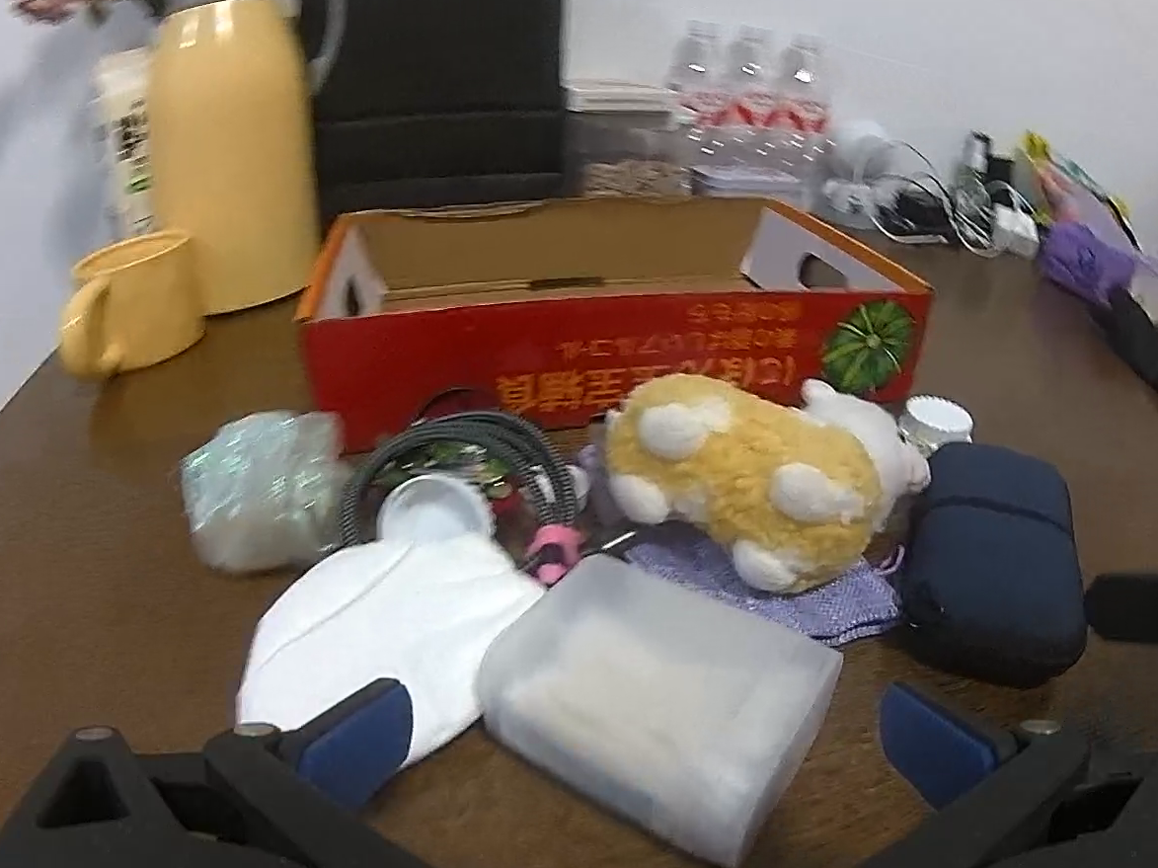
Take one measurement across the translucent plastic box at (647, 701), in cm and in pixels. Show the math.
Actual size: about 6.4 cm
Edges: (597, 802), (700, 596)
Size in the image = sqrt((700 - 597)^2 + (802 - 596)^2) = 230 px
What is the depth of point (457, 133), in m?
0.608
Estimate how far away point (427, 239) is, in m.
0.497
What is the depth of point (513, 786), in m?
0.200
